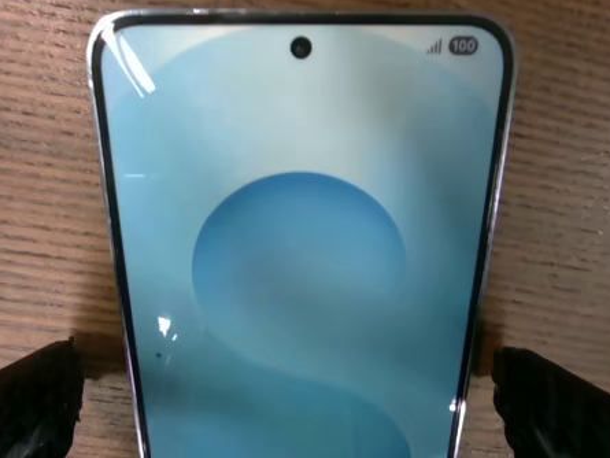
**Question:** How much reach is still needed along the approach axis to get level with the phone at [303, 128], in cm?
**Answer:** Approximately 0.6 cm.

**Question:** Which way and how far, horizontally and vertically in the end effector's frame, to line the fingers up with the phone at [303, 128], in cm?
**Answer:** 0.2 cm right, 5.1 cm up.

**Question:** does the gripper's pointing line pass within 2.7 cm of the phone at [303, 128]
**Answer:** no

